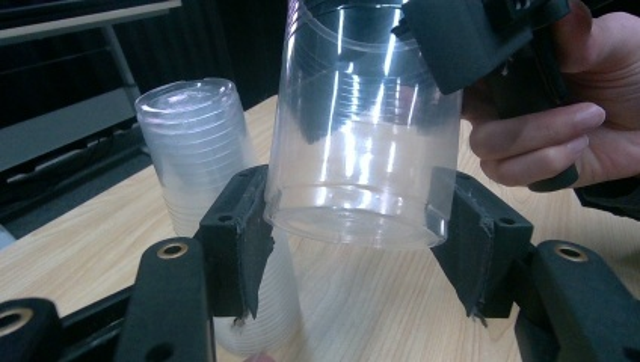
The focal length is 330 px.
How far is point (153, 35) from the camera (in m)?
2.06
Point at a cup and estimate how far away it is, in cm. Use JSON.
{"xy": [366, 145], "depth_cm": 7.7}
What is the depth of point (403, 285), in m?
0.28
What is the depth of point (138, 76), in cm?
204.8
